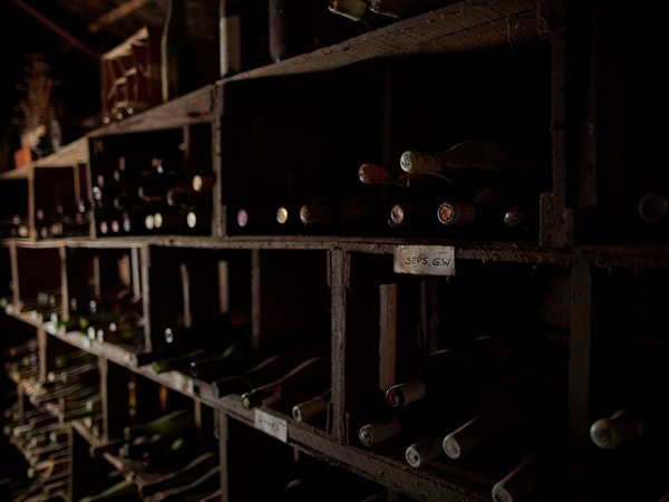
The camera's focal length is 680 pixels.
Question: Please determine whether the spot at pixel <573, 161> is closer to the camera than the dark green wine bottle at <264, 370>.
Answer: Yes.

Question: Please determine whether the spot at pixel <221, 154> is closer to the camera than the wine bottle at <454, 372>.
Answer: No.

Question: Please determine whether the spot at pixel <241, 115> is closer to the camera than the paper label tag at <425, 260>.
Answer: No.

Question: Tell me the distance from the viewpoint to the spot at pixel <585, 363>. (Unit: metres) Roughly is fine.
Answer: 0.78 m, roughly.

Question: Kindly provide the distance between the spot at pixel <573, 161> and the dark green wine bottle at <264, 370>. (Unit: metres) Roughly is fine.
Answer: 0.65 m or so.

